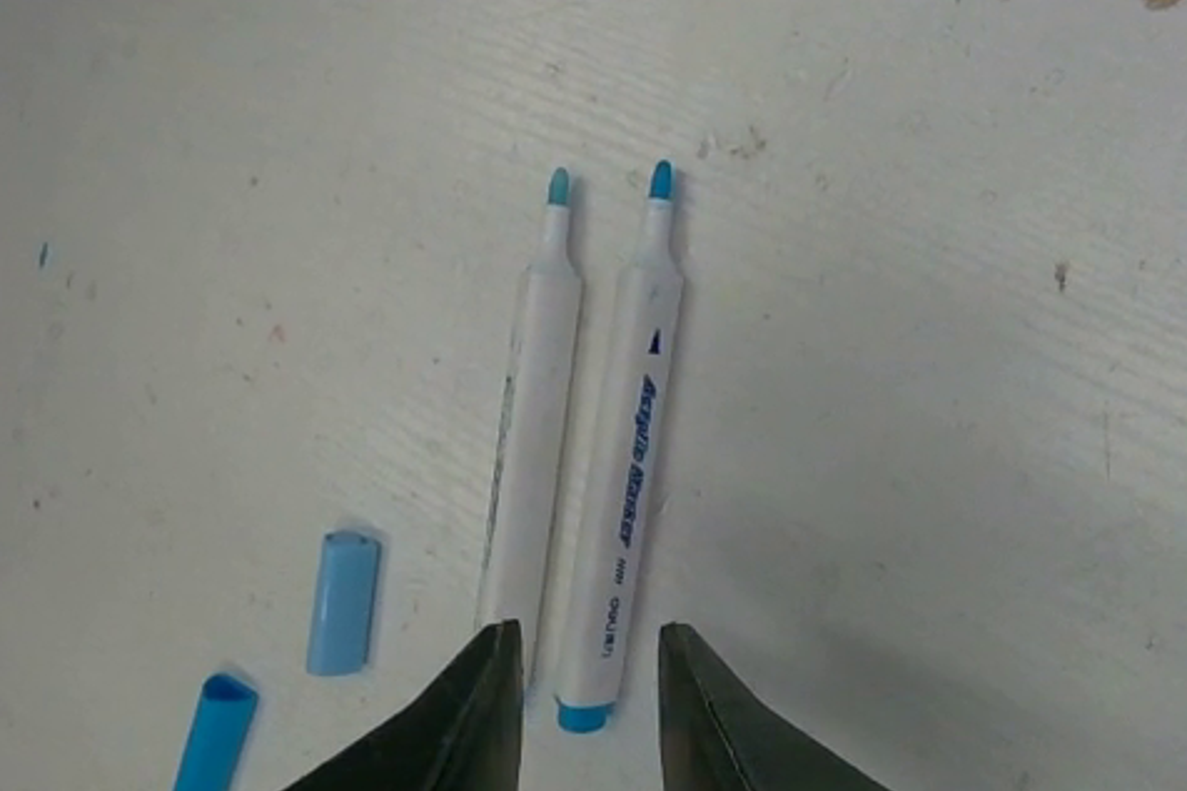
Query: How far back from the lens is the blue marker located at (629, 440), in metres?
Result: It's 0.191 m away.
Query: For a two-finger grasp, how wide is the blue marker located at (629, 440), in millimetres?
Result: About 13 mm, judging by the image.
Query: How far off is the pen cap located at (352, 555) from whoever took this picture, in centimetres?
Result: It's about 21.5 cm away.
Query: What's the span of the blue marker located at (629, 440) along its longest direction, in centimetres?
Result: It measures roughly 11.2 cm.
